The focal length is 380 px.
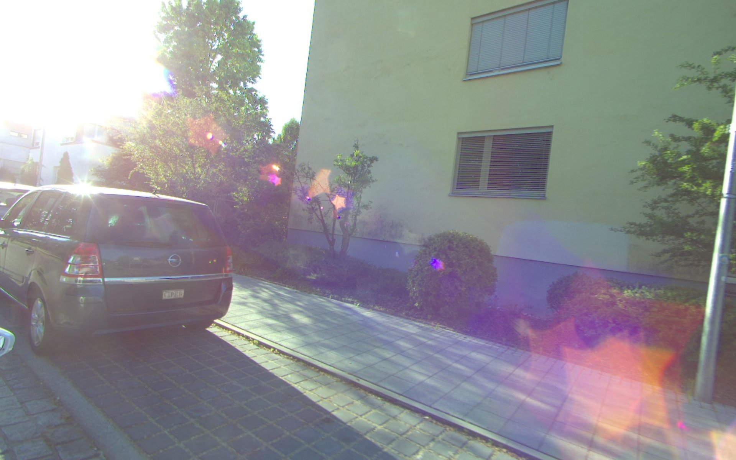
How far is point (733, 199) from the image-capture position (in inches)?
157

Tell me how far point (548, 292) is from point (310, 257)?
5360mm

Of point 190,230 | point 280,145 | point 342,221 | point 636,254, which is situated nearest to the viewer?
point 190,230

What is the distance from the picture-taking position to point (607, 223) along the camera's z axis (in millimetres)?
7262

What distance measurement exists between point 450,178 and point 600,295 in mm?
4639

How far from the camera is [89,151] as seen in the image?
78.5 ft

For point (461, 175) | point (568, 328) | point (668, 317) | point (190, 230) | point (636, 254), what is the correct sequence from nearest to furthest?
point (190, 230) → point (668, 317) → point (568, 328) → point (636, 254) → point (461, 175)

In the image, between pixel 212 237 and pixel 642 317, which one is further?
pixel 642 317

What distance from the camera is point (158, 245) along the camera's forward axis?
369cm

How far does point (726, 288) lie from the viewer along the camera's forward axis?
159 inches

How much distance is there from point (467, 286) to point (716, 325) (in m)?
2.92

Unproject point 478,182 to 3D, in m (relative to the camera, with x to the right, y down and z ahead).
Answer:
(3.21, -1.65, 11.15)

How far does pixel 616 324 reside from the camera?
5099mm

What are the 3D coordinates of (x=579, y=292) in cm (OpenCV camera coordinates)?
(330, 79, 595)

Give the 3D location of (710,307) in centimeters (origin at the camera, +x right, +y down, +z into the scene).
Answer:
(364, 69, 403)

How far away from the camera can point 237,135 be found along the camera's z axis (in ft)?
38.6

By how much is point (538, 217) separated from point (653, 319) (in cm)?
370

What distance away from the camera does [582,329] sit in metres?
5.33

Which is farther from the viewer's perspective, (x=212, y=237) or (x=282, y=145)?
(x=282, y=145)

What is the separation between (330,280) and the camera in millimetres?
8345

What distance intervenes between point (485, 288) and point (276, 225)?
24.9ft

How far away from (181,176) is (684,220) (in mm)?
12355

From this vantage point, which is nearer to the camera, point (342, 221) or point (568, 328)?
point (568, 328)
